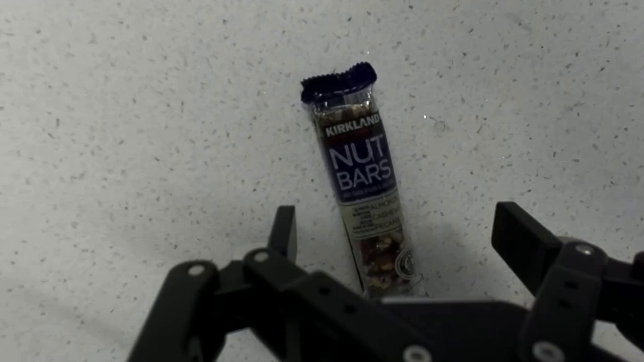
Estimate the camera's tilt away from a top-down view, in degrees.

13

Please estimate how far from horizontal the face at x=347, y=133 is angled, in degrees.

7

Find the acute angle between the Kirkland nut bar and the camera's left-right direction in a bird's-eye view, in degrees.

77

